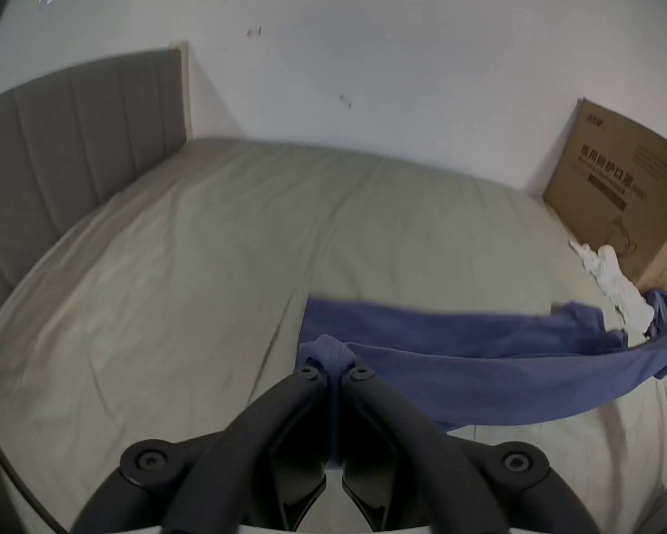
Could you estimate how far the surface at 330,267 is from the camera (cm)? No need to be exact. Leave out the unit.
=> 40
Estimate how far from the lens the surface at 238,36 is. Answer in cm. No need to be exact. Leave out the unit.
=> 58
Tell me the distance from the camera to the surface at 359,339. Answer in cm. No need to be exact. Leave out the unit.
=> 31
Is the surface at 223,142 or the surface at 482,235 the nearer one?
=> surface at 482,235
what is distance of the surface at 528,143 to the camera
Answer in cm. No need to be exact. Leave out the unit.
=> 73
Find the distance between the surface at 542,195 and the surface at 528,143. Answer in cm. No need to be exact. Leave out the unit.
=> 27
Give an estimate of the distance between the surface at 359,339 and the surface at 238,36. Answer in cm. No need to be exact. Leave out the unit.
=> 95
